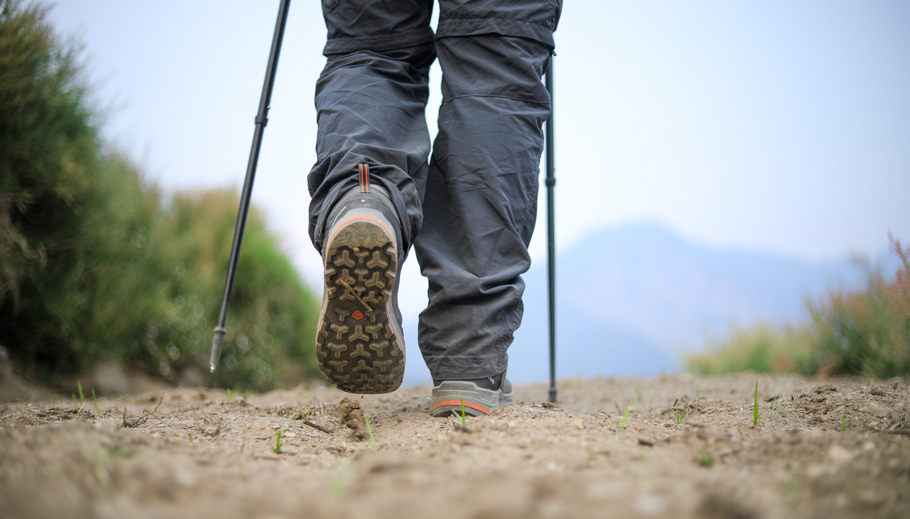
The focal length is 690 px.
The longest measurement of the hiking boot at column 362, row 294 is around 270 mm.
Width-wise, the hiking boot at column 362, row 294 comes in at 93 mm.
